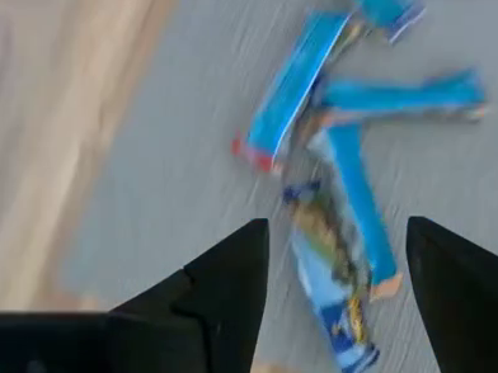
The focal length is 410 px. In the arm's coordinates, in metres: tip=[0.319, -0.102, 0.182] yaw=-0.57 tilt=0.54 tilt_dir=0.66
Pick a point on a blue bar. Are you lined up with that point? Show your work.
Blue bar: at (367, 207)
Going straight down, the gripper lands at: (268, 234)
Error right in the picture: about 0.069 m
Error up in the picture: about 0.019 m
Picture right, in the arm's axes = (cos(yaw), sin(yaw)) = (cos(-0.57), sin(-0.57)) = (0.842, -0.540)
Picture up, in the arm's axes = (-sin(yaw), cos(yaw)) = (0.540, 0.842)
Move = error right * picture right + error up * picture up = 0.069 * (0.842, -0.540) + 0.019 * (0.540, 0.842) = (0.068, -0.021) m
Target = tip + move = (0.319, -0.102) + (0.068, -0.021) = (0.387, -0.123) m
Length of the move = sqrt(0.068^2 + (-0.021)^2) = 0.071 m
Lined up (within 0.02 m)? 0.071 >= 0.02, so no
